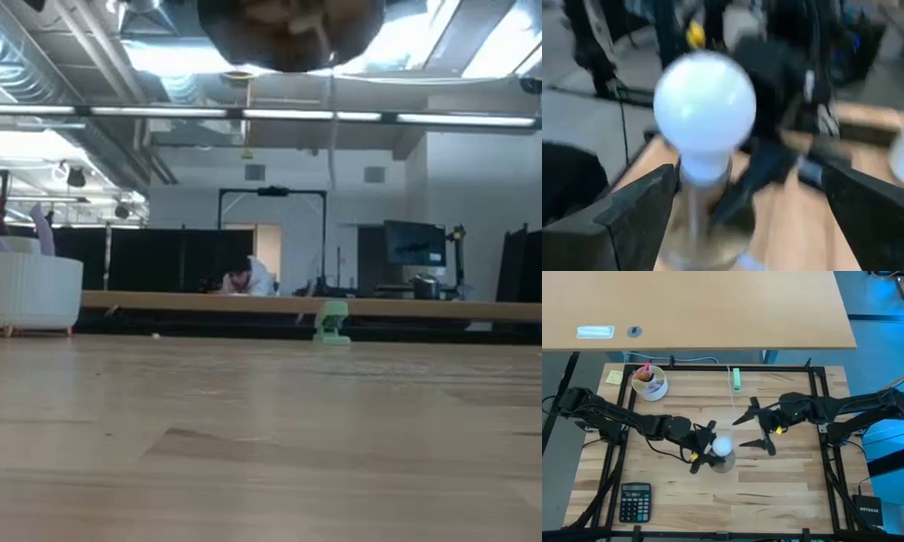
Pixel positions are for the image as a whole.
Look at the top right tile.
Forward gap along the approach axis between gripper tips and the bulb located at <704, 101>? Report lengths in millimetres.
The bulb located at <704, 101>: 35 mm.
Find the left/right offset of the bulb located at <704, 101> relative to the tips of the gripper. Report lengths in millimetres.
Maybe 22 mm left.
